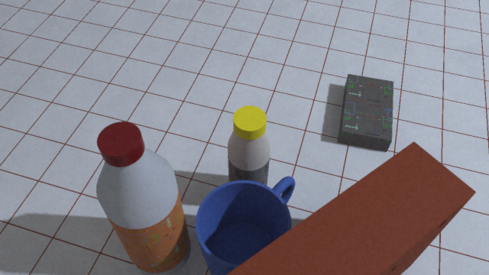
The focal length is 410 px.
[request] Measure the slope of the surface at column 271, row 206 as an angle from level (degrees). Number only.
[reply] 87
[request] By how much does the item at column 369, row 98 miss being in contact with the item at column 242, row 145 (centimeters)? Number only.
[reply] 11.3
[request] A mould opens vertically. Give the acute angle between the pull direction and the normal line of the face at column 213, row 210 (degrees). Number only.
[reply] 87
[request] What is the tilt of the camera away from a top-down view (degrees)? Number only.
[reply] 38
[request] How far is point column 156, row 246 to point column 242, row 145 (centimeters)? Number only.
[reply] 11.6
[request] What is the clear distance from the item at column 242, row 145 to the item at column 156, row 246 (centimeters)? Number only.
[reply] 6.1
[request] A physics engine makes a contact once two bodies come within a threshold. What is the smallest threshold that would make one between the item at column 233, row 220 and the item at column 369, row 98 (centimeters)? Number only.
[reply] 10.9
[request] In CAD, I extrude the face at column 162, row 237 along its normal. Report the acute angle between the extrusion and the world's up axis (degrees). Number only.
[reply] 90
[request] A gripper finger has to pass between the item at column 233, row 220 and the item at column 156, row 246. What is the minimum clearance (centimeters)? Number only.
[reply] 1.2
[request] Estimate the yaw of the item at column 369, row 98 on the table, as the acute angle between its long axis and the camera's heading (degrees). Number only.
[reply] 13
